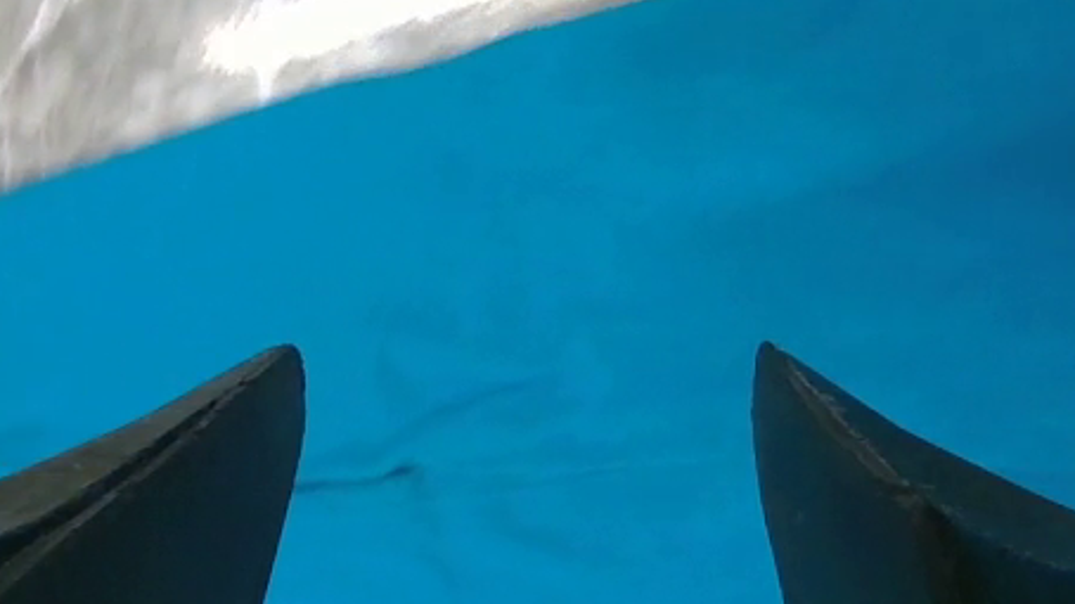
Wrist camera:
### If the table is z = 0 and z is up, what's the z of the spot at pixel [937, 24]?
Approximately 0 mm.

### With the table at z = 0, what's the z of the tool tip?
Approximately 98 mm.

